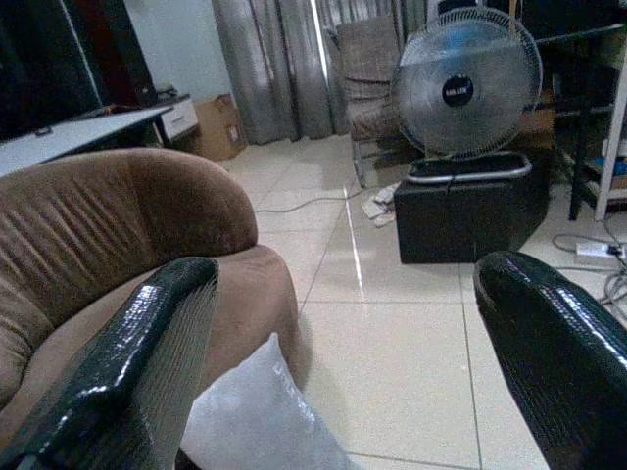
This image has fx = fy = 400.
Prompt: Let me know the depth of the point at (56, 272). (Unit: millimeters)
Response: 1020 millimetres

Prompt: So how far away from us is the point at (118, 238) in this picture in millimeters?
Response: 1123 millimetres

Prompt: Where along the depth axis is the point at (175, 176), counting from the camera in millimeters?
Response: 1136 millimetres

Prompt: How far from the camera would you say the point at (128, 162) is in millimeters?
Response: 1161 millimetres

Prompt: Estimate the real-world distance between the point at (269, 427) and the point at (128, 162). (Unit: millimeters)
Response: 838 millimetres

